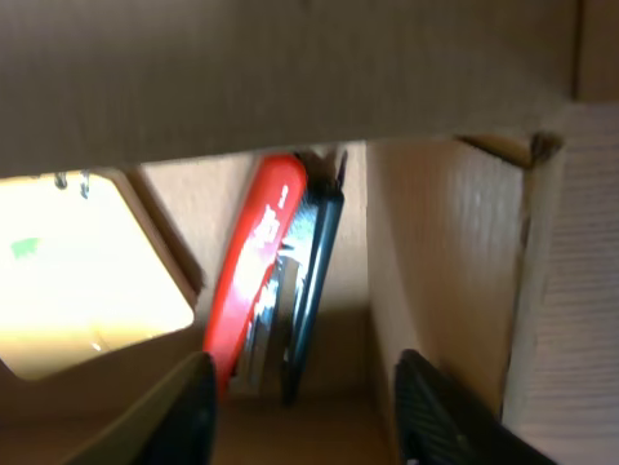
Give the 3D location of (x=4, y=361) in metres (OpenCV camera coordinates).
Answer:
(-0.115, 0.049, 0.155)

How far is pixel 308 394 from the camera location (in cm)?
18.5

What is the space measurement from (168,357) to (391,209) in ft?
0.37

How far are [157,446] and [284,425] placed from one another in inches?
4.80

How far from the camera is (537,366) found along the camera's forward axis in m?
0.20

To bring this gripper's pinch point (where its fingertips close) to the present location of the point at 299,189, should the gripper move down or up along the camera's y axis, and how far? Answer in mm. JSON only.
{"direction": "up", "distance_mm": 48}

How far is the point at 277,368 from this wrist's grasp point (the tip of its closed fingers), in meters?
0.08

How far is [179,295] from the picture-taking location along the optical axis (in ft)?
0.48

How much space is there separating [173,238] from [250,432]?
3.36 inches

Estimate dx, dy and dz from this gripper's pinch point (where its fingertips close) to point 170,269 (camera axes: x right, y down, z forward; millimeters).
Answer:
(-47, -21, 53)

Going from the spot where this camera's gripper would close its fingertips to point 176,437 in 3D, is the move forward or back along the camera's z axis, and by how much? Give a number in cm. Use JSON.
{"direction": "back", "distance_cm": 2.7}

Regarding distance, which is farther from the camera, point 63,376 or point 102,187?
point 63,376

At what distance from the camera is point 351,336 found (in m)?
0.18

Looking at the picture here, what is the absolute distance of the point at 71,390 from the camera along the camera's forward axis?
17.7 cm

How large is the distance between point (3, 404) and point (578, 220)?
9.93 inches

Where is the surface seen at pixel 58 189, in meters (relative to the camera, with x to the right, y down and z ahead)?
(-0.079, -0.014, 0.130)

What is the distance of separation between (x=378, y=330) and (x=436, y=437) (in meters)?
0.09

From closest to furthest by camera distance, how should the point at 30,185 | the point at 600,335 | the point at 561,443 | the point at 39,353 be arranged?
the point at 30,185 → the point at 39,353 → the point at 600,335 → the point at 561,443

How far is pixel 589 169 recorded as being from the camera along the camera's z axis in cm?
15.9

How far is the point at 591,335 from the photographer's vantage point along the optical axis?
19.1 centimetres

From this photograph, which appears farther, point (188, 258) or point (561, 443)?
point (561, 443)

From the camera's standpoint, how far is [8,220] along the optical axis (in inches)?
5.25

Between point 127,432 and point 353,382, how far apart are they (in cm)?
13.8

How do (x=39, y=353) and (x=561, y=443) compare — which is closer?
(x=39, y=353)

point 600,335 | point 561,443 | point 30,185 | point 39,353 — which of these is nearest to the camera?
point 30,185

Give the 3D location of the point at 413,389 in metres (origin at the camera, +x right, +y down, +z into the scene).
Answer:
(0.019, 0.029, 0.078)

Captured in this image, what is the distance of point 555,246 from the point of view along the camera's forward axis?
17.1cm
